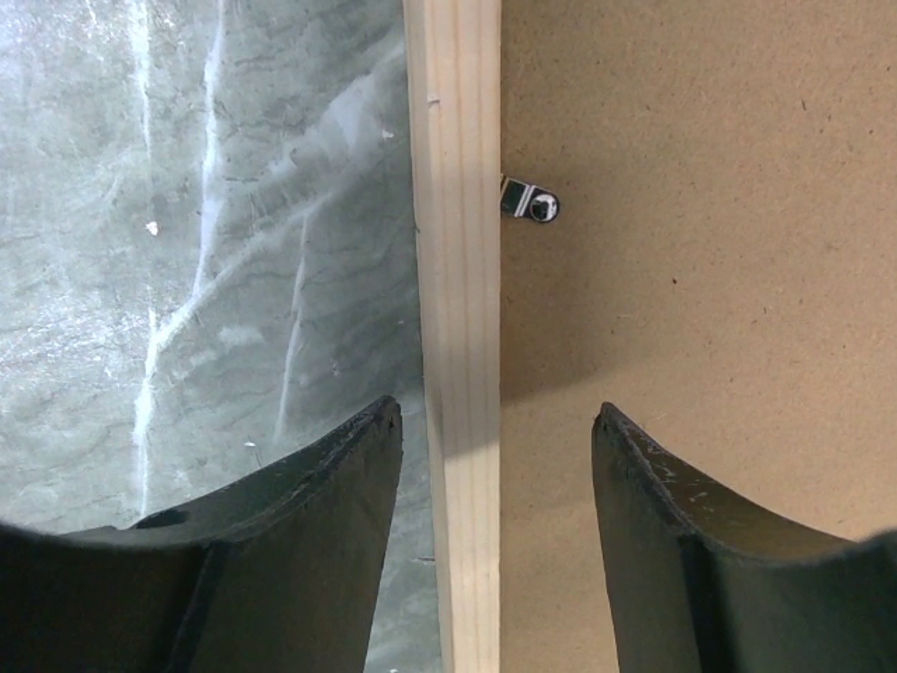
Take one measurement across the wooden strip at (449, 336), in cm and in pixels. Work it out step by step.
Physical span ≈ 1.7 cm
Opposite edges: (422, 336), (498, 336)
Span in pixels = 498 - 422 = 76 px
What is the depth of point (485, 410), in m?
0.148
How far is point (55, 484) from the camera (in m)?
0.140
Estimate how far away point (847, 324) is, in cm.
19.6
